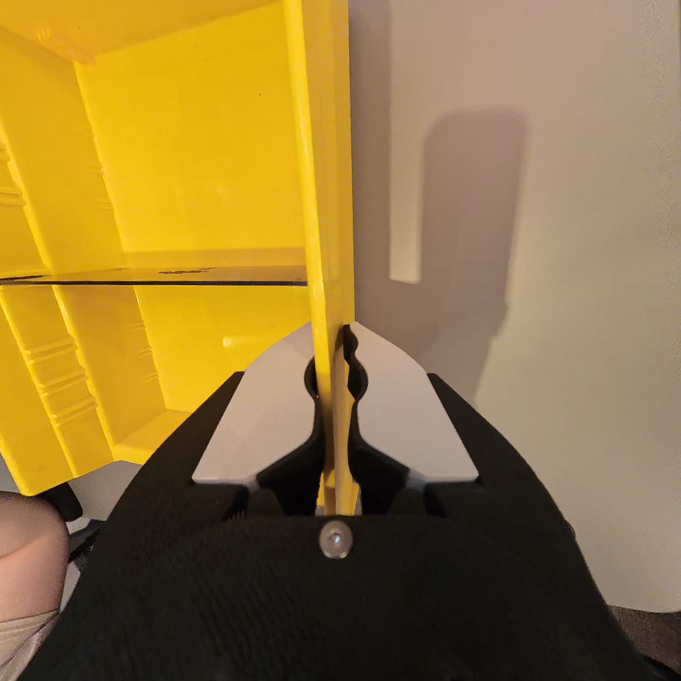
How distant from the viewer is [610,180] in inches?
5.29

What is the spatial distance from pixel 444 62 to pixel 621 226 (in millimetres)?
118

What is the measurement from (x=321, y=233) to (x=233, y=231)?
114mm

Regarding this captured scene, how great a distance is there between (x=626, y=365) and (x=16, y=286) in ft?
1.150

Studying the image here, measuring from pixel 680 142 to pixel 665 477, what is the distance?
0.580 ft

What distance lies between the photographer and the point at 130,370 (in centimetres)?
22.1

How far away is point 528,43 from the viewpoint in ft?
0.423

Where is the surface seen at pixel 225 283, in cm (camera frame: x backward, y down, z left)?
(-12.2, -2.4, 4.9)

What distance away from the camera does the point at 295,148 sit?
6.09 inches

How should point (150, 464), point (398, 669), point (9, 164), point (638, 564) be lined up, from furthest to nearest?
1. point (638, 564)
2. point (9, 164)
3. point (150, 464)
4. point (398, 669)

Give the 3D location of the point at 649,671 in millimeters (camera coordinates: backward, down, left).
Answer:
(-41, 47, -44)

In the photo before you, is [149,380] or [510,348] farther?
[149,380]

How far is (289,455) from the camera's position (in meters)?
0.069

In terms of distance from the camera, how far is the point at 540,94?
133mm

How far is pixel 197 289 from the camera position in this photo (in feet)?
0.650

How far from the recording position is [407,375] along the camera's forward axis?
0.094m

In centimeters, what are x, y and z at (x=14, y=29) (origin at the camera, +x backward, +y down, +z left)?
(-14.9, -16.2, 17.0)

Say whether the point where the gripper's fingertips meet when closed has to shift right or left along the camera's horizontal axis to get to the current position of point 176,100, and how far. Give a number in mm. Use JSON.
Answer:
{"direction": "left", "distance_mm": 92}

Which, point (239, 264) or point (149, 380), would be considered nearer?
point (239, 264)

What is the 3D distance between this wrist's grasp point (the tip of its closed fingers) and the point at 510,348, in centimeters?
11.0

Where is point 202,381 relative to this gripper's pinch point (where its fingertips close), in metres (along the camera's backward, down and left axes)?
(-0.078, 0.039, 0.106)

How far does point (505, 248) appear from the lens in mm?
158

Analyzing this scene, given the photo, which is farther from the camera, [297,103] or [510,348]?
[510,348]

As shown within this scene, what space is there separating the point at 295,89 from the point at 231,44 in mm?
121

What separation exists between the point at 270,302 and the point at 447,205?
121 mm

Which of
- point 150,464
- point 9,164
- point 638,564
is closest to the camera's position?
point 150,464

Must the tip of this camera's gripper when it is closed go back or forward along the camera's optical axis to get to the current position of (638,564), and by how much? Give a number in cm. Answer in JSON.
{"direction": "forward", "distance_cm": 4.3}
